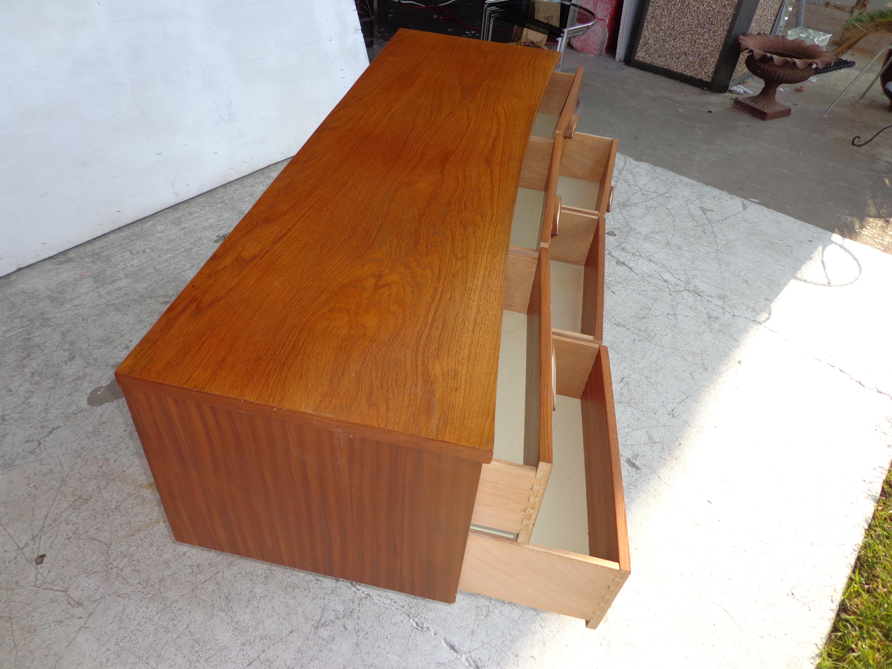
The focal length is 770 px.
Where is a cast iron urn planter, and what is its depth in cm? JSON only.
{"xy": [778, 69], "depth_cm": 355.0}
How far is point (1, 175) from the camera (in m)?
2.14
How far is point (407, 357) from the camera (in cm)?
119.2
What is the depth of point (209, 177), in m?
2.67
